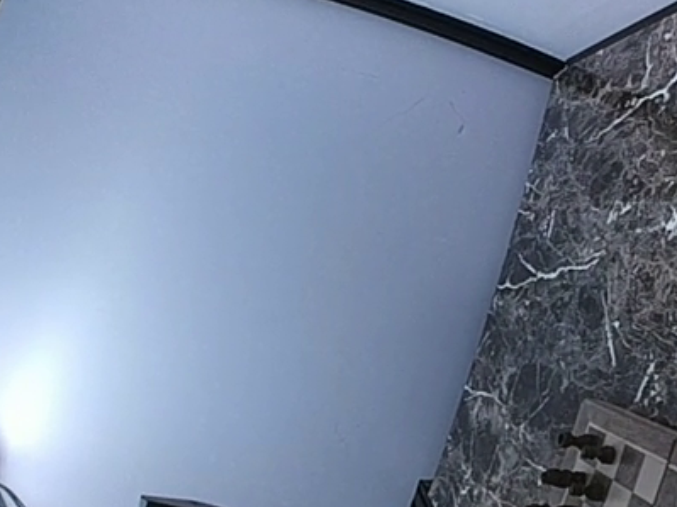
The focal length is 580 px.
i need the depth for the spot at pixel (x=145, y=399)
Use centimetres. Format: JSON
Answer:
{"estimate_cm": 87.6}
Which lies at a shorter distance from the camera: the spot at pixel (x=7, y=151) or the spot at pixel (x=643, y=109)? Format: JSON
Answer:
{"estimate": "spot at pixel (x=643, y=109)"}
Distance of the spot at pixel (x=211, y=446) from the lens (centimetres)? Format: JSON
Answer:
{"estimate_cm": 88.7}
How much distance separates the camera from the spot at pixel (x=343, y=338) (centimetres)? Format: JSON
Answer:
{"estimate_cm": 89.6}
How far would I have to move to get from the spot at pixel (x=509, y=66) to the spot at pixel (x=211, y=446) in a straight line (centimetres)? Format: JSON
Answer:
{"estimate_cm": 78.5}
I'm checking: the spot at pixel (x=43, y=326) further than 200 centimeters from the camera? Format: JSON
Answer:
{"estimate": false}
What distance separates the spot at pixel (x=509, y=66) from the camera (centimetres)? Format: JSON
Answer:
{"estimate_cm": 89.3}
